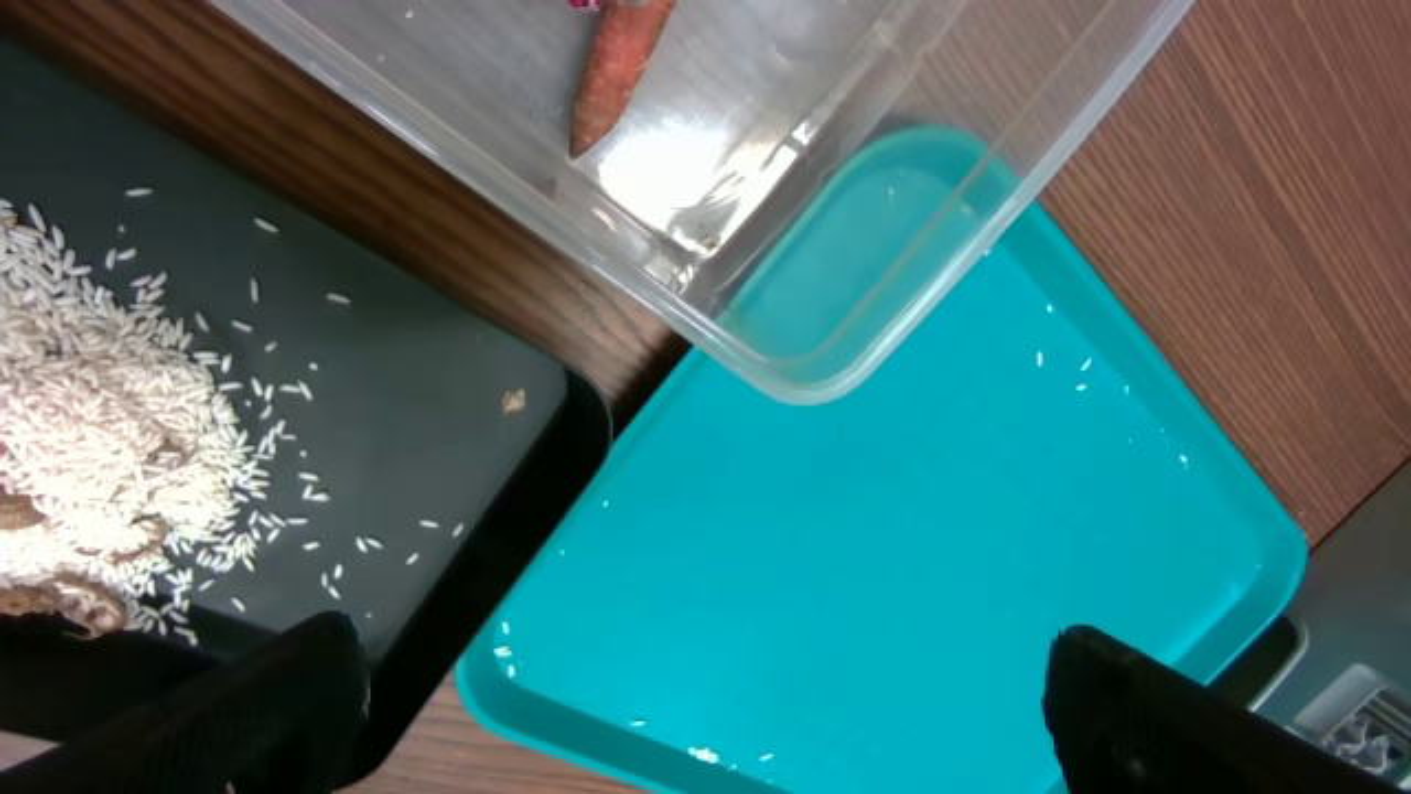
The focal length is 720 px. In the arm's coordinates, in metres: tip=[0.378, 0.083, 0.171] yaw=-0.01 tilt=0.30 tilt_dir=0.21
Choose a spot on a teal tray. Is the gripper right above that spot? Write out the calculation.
Teal tray: at (810, 576)
Spot straight below the gripper: (560, 309)
Gap right in the picture: about 0.104 m
Gap up in the picture: about -0.134 m
Picture right, in the arm's axes = (cos(yaw), sin(yaw)) = (cos(-0.01), sin(-0.01)) = (1.000, -0.010)
Picture up, in the arm's axes = (-sin(yaw), cos(yaw)) = (0.010, 1.000)
Move = gap right * picture right + gap up * picture up = 0.104 * (1.000, -0.010) + (-0.134) * (0.010, 1.000) = (0.103, -0.135) m
New position = tip + move = (0.378, 0.083) + (0.103, -0.135) = (0.481, -0.052) m
Distance to move = sqrt(0.103^2 + (-0.135)^2) = 0.170 m
Lined up (within 0.02 m)? 0.170 >= 0.02, so no
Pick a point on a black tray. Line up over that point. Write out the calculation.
Black tray: at (424, 453)
Spot straight below the gripper: (560, 309)
Gap right in the picture: about -0.052 m
Gap up in the picture: about -0.049 m
Picture right, in the arm's axes = (cos(yaw), sin(yaw)) = (cos(-0.01), sin(-0.01)) = (1.000, -0.010)
Picture up, in the arm's axes = (-sin(yaw), cos(yaw)) = (0.010, 1.000)
Move = gap right * picture right + gap up * picture up = -0.052 * (1.000, -0.010) + (-0.049) * (0.010, 1.000) = (-0.052, -0.048) m
New position = tip + move = (0.378, 0.083) + (-0.052, -0.048) = (0.326, 0.035) m
Distance to move = sqrt((-0.052)^2 + (-0.048)^2) = 0.071 m
Already lined up (within 0.02 m)? 0.071 >= 0.02, so no
